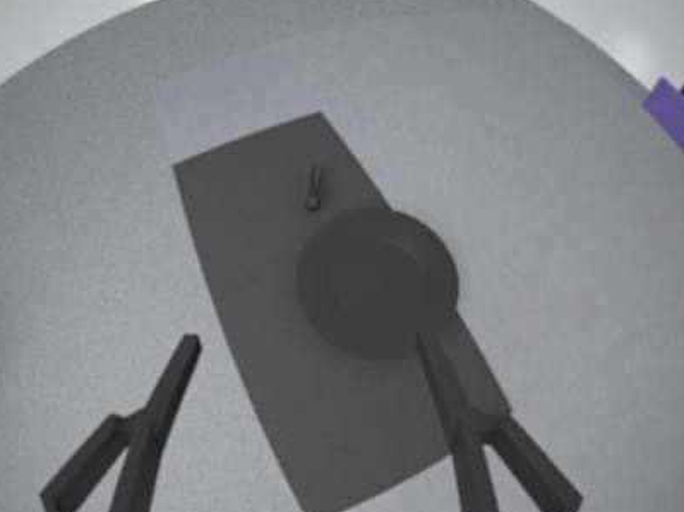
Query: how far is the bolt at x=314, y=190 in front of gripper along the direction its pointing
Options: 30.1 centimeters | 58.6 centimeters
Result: 30.1 centimeters
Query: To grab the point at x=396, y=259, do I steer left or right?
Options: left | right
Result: right
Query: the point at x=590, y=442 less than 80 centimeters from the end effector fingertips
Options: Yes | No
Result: Yes
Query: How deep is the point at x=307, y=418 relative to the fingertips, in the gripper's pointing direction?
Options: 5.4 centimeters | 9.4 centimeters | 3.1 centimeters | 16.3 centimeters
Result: 9.4 centimeters
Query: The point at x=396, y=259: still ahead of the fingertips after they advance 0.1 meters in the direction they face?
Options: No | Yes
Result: Yes
